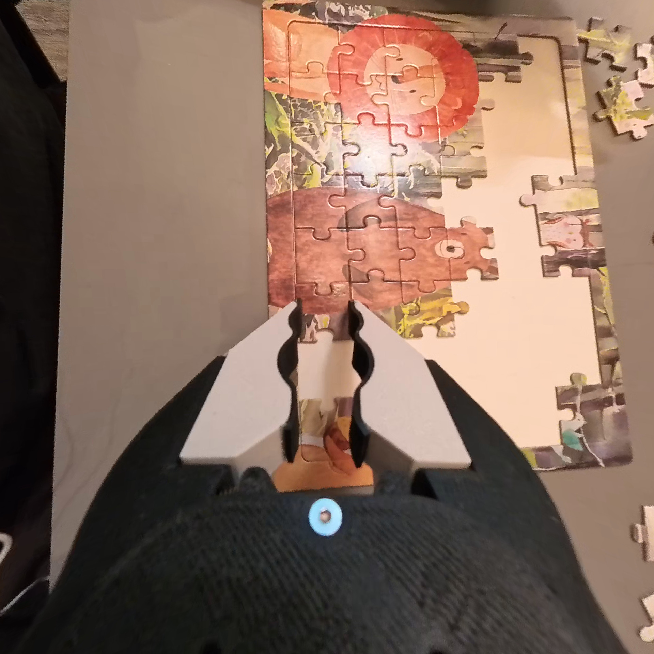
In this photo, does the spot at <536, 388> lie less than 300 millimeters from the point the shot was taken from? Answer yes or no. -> yes
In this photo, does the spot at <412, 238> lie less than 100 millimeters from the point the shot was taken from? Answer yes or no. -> no
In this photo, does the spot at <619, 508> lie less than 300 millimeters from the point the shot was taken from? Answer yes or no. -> yes
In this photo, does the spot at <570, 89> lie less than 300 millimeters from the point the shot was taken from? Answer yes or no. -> yes
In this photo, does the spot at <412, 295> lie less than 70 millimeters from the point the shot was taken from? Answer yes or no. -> no
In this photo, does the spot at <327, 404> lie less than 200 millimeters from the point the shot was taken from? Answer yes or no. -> yes
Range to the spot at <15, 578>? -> About 155 millimeters.
